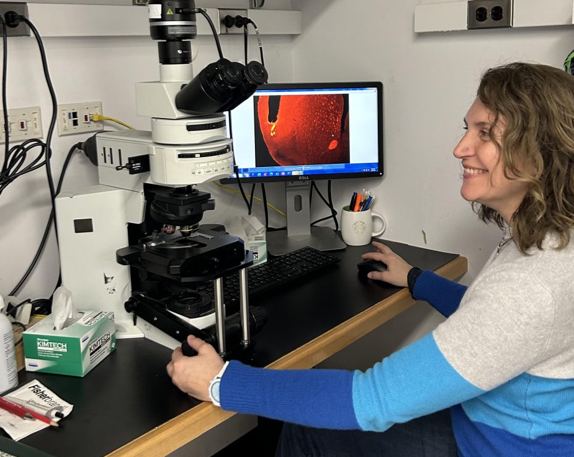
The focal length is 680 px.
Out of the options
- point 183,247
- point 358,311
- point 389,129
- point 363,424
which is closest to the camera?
point 363,424

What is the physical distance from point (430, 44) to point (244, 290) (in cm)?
101

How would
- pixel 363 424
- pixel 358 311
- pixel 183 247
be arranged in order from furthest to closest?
pixel 358 311, pixel 183 247, pixel 363 424

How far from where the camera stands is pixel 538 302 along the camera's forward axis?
1.06 meters

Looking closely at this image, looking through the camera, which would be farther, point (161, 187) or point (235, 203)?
point (235, 203)

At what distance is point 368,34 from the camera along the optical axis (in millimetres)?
2045

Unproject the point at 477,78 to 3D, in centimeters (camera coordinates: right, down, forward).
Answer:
(52, -41, 186)

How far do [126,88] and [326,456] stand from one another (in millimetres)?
1050

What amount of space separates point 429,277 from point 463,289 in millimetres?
95

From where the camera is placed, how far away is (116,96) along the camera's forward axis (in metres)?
1.77

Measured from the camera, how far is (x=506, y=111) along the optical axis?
1207 mm

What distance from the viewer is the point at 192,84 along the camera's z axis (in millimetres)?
1205

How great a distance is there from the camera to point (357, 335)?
5.02 feet

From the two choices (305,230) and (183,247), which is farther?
(305,230)

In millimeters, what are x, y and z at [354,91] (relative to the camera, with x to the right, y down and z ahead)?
(197, -403, 2011)

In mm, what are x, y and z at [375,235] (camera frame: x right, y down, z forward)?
(280, 21, 2158)

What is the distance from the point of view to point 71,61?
1.66m

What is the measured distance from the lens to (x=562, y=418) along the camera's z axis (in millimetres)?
1164

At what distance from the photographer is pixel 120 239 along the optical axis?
4.65 ft

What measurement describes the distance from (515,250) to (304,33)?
4.20ft

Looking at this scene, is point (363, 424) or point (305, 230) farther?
point (305, 230)

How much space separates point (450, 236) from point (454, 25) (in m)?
0.59

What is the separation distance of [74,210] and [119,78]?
1.69 ft
